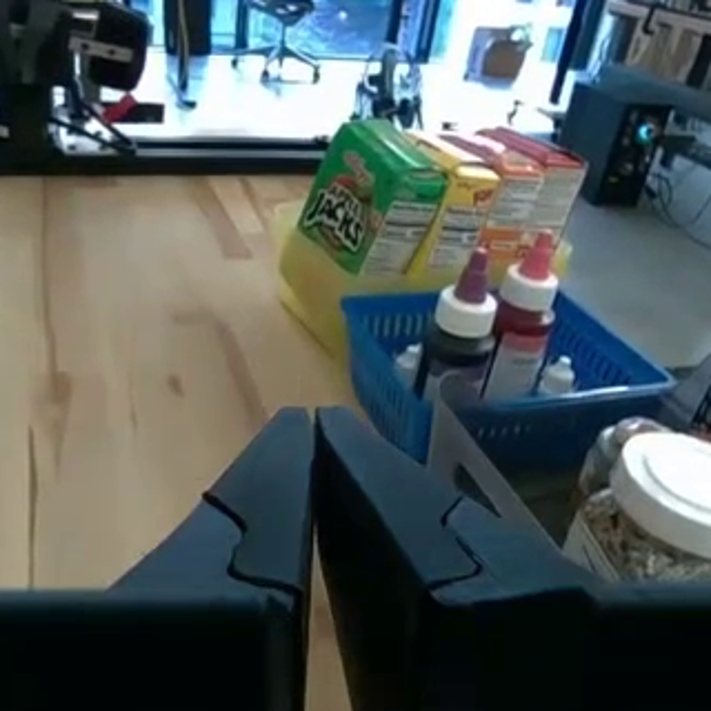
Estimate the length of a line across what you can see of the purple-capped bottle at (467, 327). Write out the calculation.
Physical size ≈ 2.8 cm
Edges: (434, 318), (492, 334)
Size in the image = sqrt((492 - 434)^2 + (334 - 318)^2) = 60 px
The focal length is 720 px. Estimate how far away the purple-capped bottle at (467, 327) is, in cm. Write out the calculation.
Distance from the camera = focal length * physical size / size in the image = 720 * 2.8 / 60 = 33.6 cm
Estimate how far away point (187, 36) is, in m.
4.025
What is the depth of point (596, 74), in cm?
358.9
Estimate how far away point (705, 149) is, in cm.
341.5
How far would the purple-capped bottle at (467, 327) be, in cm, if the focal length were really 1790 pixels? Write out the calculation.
Distance from the camera = focal length * physical size / size in the image = 1790 * 2.8 / 60 = 83.5 cm
